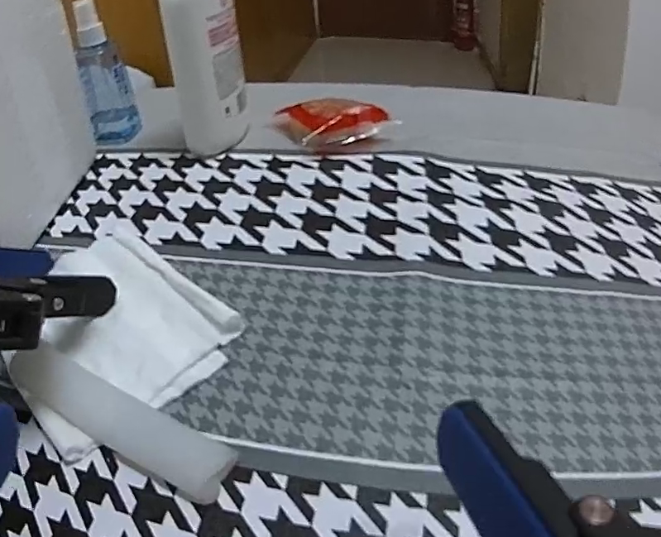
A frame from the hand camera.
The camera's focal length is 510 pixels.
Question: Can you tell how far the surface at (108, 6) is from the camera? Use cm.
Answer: 123.7 cm

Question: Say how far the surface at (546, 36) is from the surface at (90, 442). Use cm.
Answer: 202.8 cm

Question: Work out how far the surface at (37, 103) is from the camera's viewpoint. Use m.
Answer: 0.251 m

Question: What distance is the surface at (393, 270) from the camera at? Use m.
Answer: 0.252 m

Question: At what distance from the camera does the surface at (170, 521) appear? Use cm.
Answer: 14.9 cm

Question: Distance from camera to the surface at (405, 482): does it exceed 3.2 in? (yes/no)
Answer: yes

